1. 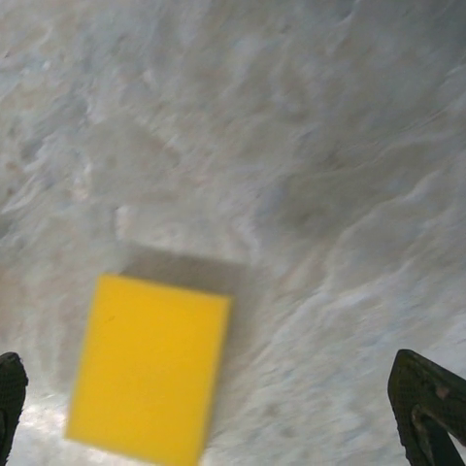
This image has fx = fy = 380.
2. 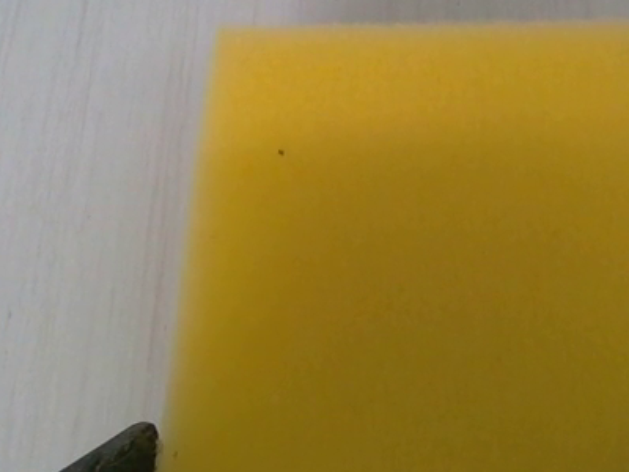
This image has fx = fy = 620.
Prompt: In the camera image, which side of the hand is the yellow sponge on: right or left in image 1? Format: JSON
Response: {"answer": "left"}

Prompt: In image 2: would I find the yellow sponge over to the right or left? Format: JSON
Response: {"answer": "right"}

